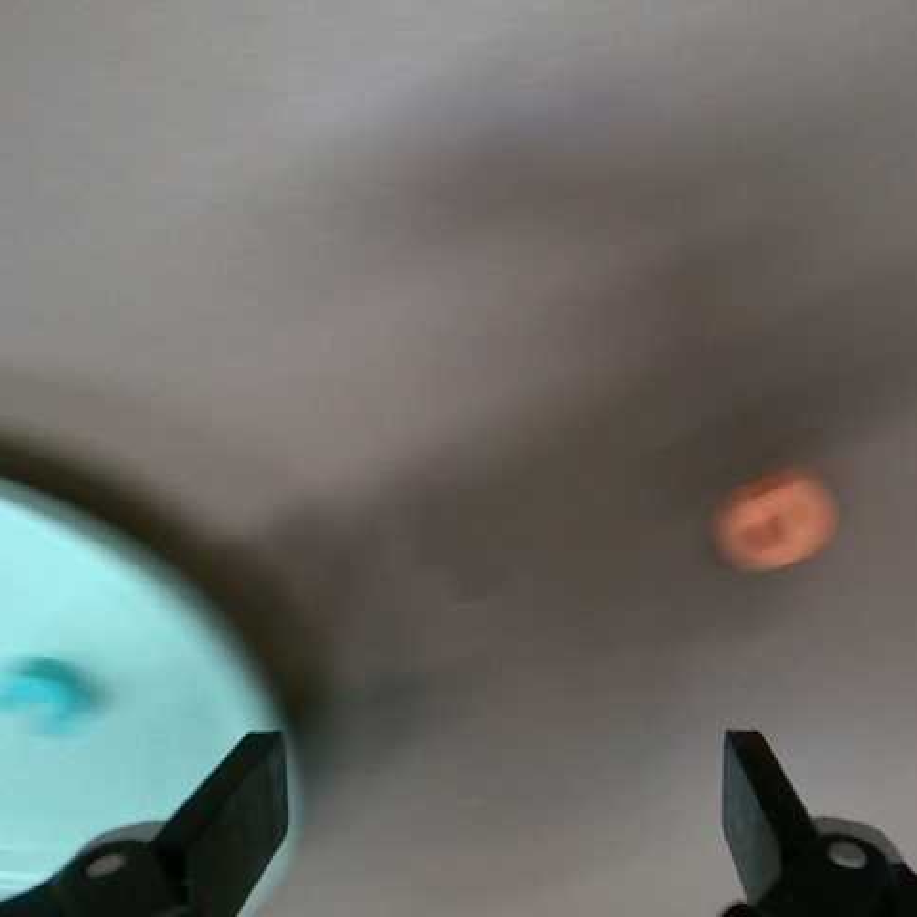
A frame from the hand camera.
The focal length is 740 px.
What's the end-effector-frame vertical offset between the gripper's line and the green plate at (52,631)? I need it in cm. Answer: up 1.0 cm
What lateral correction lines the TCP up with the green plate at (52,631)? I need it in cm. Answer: left 13.5 cm
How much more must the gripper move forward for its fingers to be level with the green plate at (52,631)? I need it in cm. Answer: 4.9 cm
